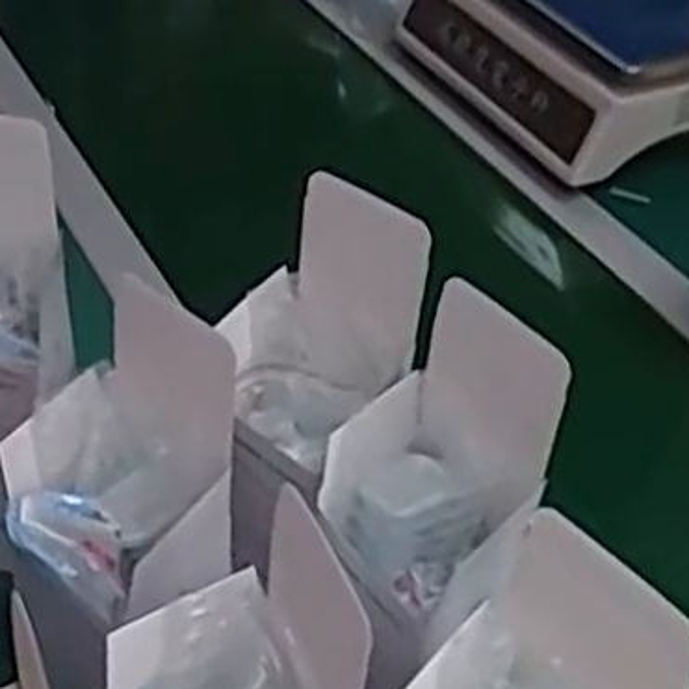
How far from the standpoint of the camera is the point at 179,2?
61.14 inches

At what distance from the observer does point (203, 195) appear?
1547 mm

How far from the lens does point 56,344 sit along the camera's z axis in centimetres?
57.2

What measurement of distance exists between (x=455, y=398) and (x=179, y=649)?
158 millimetres

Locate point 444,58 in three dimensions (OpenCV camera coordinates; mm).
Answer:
(87, -251, 1065)

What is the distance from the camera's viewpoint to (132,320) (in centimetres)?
48.4

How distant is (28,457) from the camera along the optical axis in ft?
1.573

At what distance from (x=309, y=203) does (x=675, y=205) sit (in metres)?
0.528

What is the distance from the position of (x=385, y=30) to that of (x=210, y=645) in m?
0.819

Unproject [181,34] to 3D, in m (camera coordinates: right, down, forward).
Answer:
(-0.215, -0.408, 1.571)

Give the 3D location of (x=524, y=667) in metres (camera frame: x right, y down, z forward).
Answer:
(0.061, 0.111, 0.422)

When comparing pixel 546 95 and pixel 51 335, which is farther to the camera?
pixel 546 95

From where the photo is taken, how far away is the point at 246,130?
147.7 cm

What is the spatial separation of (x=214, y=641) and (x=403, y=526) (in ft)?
0.360

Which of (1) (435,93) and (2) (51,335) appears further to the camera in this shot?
(1) (435,93)

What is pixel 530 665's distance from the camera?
16.55 inches

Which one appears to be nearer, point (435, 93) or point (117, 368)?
point (117, 368)

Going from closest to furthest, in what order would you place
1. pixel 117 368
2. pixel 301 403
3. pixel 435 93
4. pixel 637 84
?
1. pixel 117 368
2. pixel 301 403
3. pixel 637 84
4. pixel 435 93

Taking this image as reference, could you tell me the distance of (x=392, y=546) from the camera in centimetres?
50.8

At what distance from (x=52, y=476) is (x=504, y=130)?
63.5cm

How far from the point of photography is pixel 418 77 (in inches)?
44.44

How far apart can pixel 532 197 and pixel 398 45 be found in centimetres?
22.0

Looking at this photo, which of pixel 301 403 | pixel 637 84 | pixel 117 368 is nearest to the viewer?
pixel 117 368
